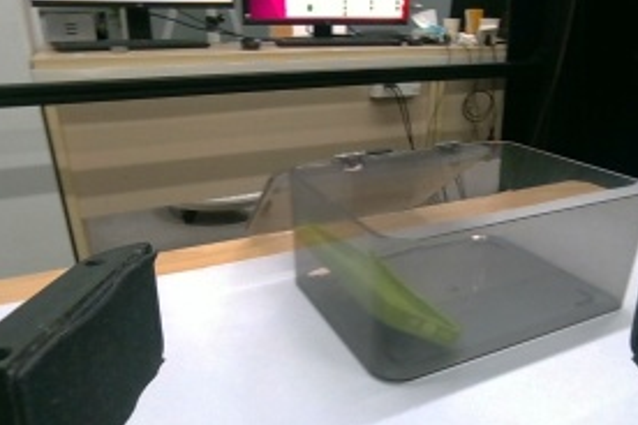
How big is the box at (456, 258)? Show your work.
True span: about 25.4 cm
Endpoints: (296, 275), (636, 241)
Span in pixels = sqrt((636 - 296)^2 + (275 - 241)^2) = 342 px
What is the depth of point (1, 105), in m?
0.934
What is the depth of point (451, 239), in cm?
28.1
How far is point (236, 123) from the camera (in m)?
1.451
